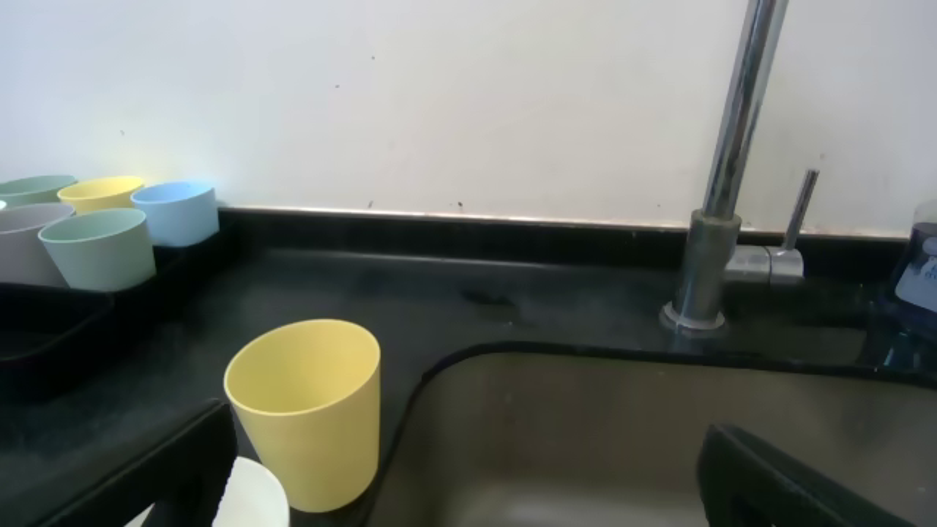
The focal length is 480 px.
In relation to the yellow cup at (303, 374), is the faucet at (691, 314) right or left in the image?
right
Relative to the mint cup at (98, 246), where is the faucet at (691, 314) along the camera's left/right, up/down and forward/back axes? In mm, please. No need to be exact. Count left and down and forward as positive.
[-494, +57, +17]
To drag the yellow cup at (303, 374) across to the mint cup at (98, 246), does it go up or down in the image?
up
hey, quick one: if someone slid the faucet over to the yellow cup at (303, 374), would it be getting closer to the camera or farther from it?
closer
